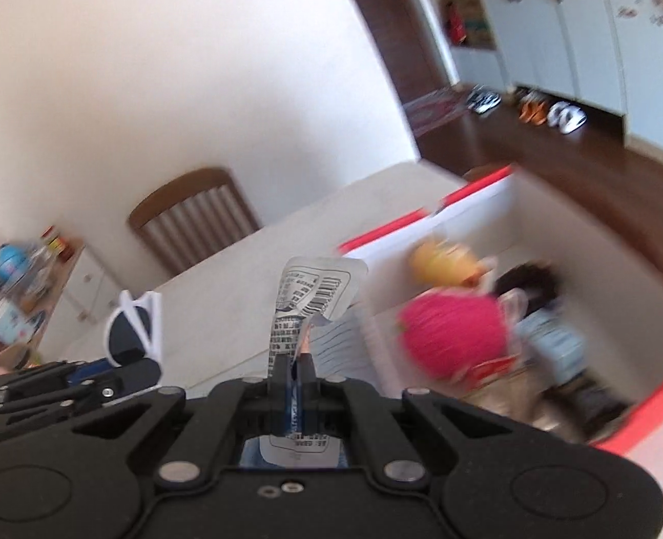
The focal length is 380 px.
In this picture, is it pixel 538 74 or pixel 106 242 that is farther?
pixel 538 74

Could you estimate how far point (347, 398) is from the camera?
9.5 centimetres

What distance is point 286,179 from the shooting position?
1341mm

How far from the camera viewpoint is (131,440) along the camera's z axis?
0.058 meters

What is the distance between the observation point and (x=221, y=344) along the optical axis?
1.645 feet

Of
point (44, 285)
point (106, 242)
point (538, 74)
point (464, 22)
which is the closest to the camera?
point (44, 285)

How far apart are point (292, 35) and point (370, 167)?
1.880 feet

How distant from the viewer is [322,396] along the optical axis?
0.352 feet

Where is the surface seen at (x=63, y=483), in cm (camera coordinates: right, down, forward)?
(-3.9, 3.2, 4.0)

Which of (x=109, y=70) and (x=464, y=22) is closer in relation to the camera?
(x=109, y=70)

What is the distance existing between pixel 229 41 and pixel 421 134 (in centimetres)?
178.1

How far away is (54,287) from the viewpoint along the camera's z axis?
0.968 meters

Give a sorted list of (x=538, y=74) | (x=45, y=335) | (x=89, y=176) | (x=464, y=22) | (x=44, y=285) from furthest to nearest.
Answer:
1. (x=464, y=22)
2. (x=538, y=74)
3. (x=89, y=176)
4. (x=44, y=285)
5. (x=45, y=335)

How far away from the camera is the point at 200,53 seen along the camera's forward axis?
1.021 metres

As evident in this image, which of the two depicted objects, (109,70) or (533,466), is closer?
(533,466)

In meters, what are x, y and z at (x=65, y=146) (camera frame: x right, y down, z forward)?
(-0.890, -0.426, 1.011)

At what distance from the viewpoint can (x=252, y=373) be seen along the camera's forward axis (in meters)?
0.440

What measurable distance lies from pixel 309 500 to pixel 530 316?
0.311m

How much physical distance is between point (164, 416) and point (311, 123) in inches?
51.42

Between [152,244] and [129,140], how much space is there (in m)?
0.381

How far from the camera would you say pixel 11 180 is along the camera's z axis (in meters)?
0.980

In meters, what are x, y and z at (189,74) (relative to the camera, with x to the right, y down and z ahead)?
(-0.439, -0.629, 1.045)

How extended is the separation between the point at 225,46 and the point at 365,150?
62.4 cm
